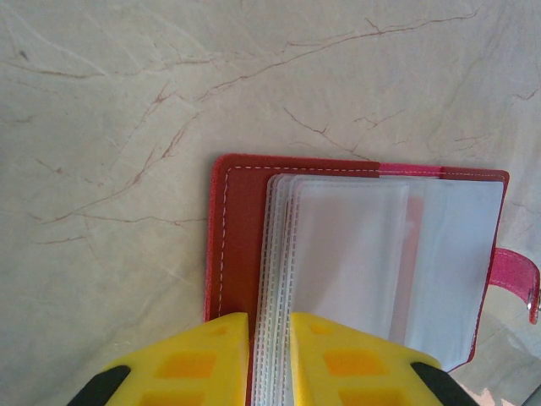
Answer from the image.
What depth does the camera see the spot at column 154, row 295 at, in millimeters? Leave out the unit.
82

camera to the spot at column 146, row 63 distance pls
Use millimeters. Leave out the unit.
72

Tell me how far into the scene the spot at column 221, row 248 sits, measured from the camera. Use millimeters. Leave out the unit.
86

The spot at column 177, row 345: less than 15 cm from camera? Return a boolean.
True

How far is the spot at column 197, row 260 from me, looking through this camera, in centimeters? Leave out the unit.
9

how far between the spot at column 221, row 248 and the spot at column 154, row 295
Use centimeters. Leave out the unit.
2

